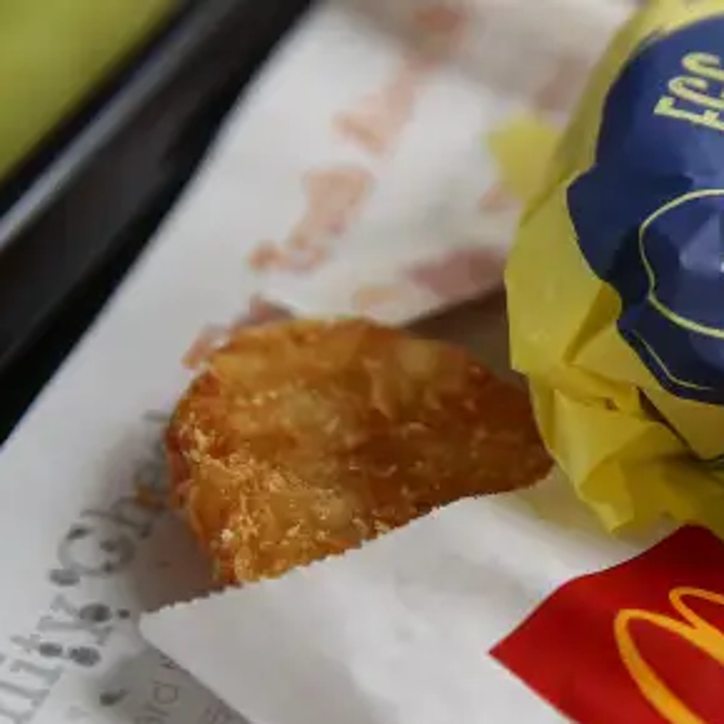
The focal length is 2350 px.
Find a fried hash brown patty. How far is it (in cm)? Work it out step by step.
Pixel: (335, 440)
Endpoints: (171, 470), (530, 410)
Size in pixels = sqrt((530 - 171)^2 + (470 - 410)^2) = 364 px
Physical size: about 6.0 cm
Distance = focal length * physical size / size in pixels = 2350 * 6.0 / 364 = 38.7 cm
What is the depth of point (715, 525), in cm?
38.2
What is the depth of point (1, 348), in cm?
39.9
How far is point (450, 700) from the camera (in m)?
0.35
